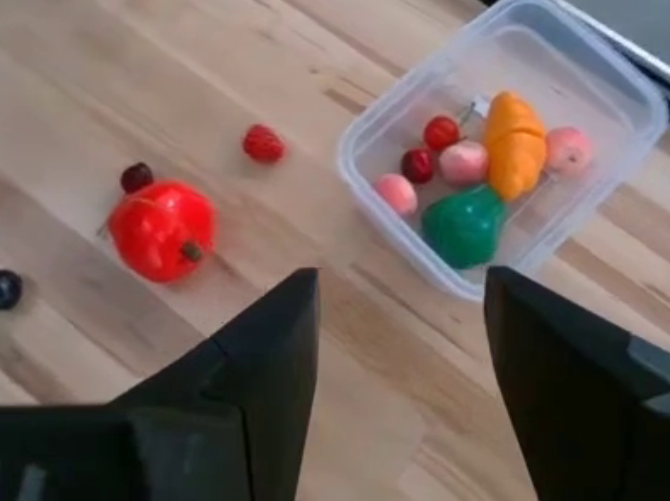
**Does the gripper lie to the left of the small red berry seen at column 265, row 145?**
No.

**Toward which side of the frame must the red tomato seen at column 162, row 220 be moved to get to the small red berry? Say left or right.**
right

